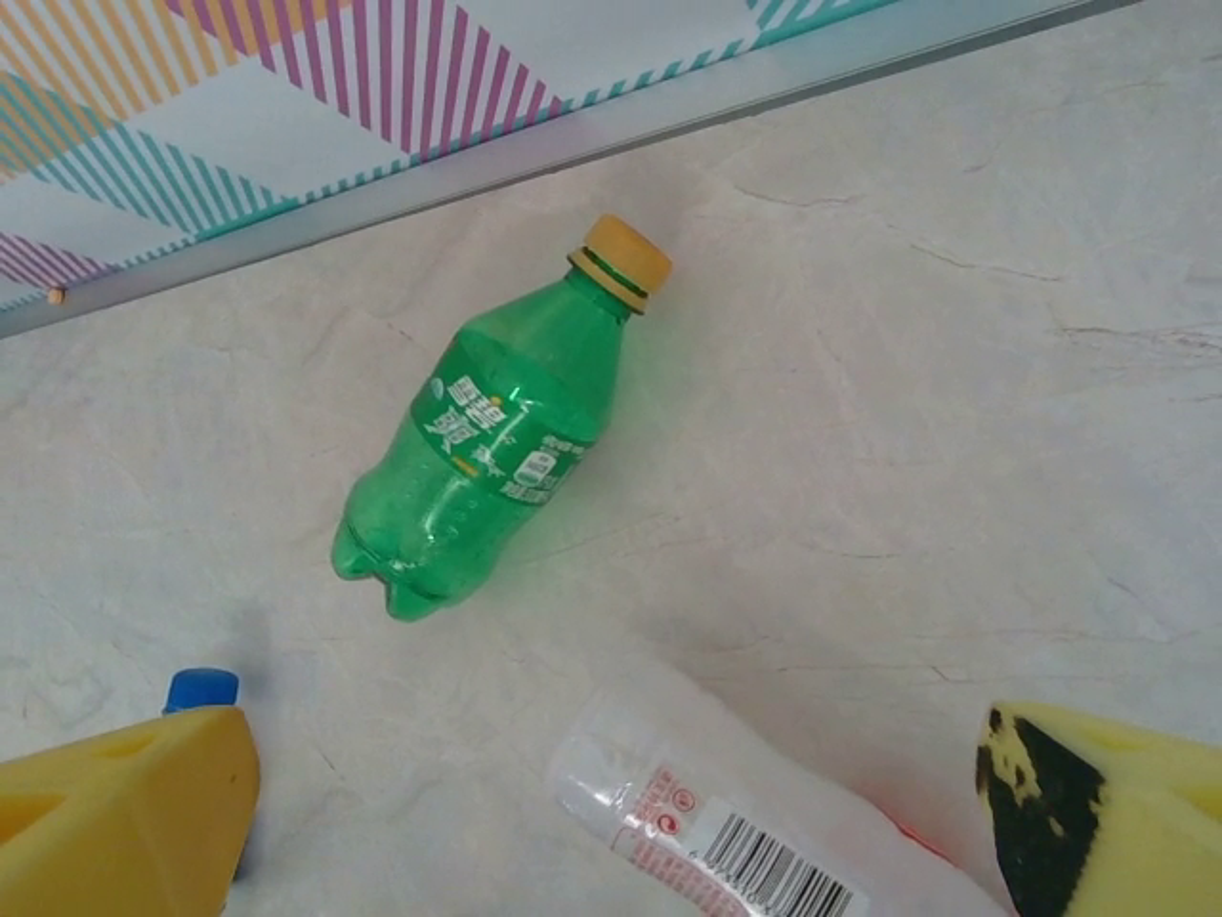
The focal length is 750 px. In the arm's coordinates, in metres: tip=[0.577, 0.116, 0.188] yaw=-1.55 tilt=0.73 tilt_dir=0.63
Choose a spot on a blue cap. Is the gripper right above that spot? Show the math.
Blue cap: pixel (201, 690)
Spot straight below the gripper: (852, 620)
Gap right in the picture ~ -0.296 m
Gap up in the picture ~ -0.041 m
Picture right, in the arm's axes = (cos(yaw), sin(yaw)) = (cos(-1.55), sin(-1.55)) = (0.021, -1.000)
Picture up, in the arm's axes = (-sin(yaw), cos(yaw)) = (1.000, 0.021)
Move = gap right * picture right + gap up * picture up = -0.296 * (0.021, -1.000) + (-0.041) * (1.000, 0.021) = (-0.047, 0.295) m
Target = tip + move = (0.577, 0.116) + (-0.047, 0.295) = (0.530, 0.411) m
Length of the move = sqrt((-0.047)**2 + 0.295**2) = 0.299 m
Lined up (within 0.02 m)? 0.299 >= 0.02, so no
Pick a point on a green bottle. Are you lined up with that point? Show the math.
Green bottle: pixel (501, 455)
Spot straight below the gripper: (852, 620)
Gap right in the picture ~ -0.092 m
Gap up in the picture ~ 0.054 m
Picture right, in the arm's axes = (cos(yaw), sin(yaw)) = (cos(-1.55), sin(-1.55)) = (0.021, -1.000)
Picture up, in the arm's axes = (-sin(yaw), cos(yaw)) = (1.000, 0.021)
Move = gap right * picture right + gap up * picture up = -0.092 * (0.021, -1.000) + 0.054 * (1.000, 0.021) = (0.052, 0.093) m
Target = tip + move = (0.577, 0.116) + (0.052, 0.093) = (0.629, 0.209) m
Length of the move = sqrt(0.052**2 + 0.093**2) = 0.107 m
Lined up (within 0.02 m)? 0.107 >= 0.02, so no
